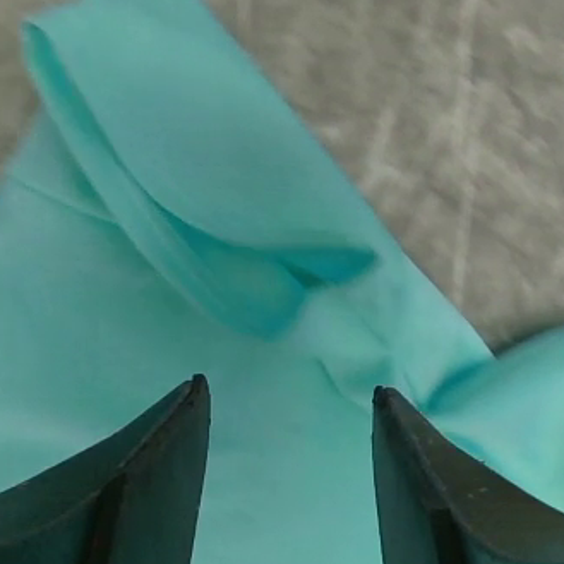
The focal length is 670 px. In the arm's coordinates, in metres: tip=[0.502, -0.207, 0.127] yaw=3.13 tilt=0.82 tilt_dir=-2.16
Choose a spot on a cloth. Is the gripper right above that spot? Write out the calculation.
Cloth: at (172, 234)
Going straight down, the gripper lands at: (156, 313)
Offset right in the image ~ 0.003 m
Offset up in the image ~ 0.029 m
Image right, in the arm's axes = (cos(yaw), sin(yaw)) = (cos(3.13), sin(3.13)) = (-1.000, 0.012)
Image up, in the arm's axes = (-sin(yaw), cos(yaw)) = (-0.012, -1.000)
Move = offset right * image right + offset up * image up = 0.003 * (-1.000, 0.012) + 0.029 * (-0.012, -1.000) = (-0.003, -0.029) m
Goal = tip + move = (0.502, -0.207) + (-0.003, -0.029) = (0.499, -0.236) m
Length of the move = sqrt((-0.003)**2 + (-0.029)**2) = 0.029 m
Lined up (within 0.02 m)? 0.029 >= 0.02, so no
